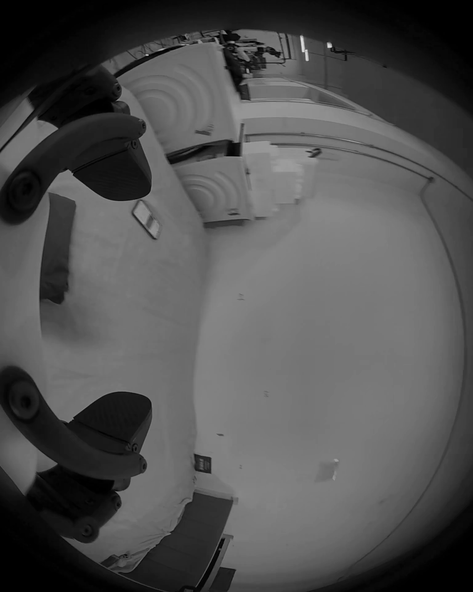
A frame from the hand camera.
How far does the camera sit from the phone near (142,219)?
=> 54.8 cm
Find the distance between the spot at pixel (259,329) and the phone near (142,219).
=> 92.1 cm
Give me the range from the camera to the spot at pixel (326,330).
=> 104.0 cm
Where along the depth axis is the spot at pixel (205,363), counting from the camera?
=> 112.1 cm
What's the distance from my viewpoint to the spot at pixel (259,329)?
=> 113.4 cm
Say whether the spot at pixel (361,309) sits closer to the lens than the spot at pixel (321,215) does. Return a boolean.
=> True
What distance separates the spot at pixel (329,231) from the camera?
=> 124.2 cm
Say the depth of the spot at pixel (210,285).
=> 129.0 cm
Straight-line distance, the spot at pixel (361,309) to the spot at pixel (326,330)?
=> 31.6 cm
